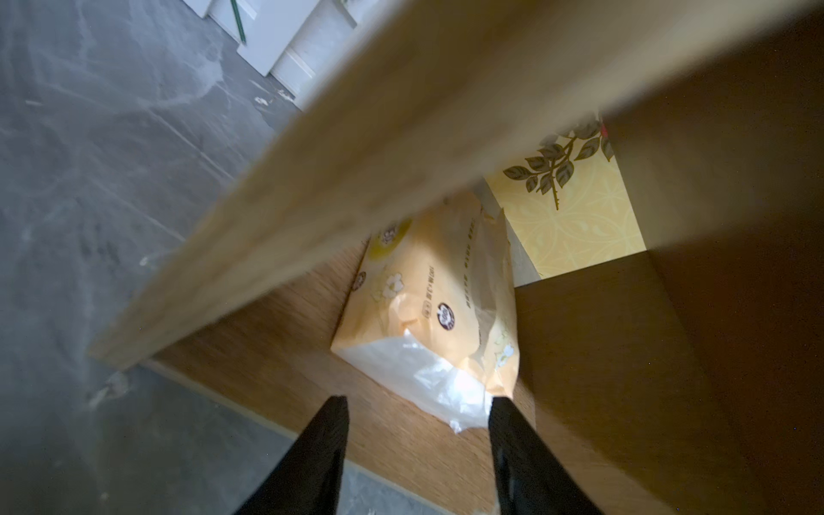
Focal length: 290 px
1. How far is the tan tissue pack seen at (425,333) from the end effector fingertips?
3.0 cm
